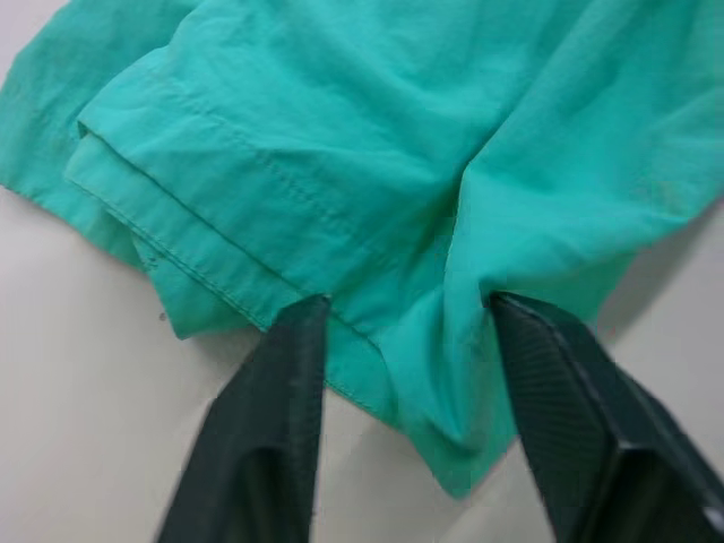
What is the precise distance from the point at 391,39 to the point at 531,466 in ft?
0.36

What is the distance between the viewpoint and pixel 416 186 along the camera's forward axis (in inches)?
4.53

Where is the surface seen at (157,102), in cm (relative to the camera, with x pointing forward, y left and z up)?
(11.7, 5.3, 4.4)

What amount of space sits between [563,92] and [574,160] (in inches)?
0.71

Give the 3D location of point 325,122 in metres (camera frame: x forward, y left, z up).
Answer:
(0.118, 0.009, 0.039)

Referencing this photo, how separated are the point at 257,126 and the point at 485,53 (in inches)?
2.60

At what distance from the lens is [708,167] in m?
0.10

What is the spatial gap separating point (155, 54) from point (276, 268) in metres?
0.07

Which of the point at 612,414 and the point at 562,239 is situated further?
the point at 562,239

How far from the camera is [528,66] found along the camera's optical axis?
12.2 cm

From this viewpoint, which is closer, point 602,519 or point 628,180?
point 602,519

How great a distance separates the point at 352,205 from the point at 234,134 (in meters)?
0.03

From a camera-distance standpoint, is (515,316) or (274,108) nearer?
(515,316)

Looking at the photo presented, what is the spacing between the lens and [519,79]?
0.401ft

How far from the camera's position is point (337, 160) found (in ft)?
0.36

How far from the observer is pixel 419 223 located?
121 millimetres

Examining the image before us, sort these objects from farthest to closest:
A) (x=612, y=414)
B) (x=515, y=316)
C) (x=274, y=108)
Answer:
(x=274, y=108) > (x=515, y=316) > (x=612, y=414)

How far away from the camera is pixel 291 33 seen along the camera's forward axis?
0.12m

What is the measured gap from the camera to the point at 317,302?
0.09m

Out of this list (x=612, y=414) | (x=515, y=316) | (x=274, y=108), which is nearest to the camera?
(x=612, y=414)

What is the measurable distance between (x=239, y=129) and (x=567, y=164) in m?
0.09

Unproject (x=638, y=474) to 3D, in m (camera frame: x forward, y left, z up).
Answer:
(0.057, -0.036, -0.026)

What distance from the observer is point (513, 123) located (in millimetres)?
117
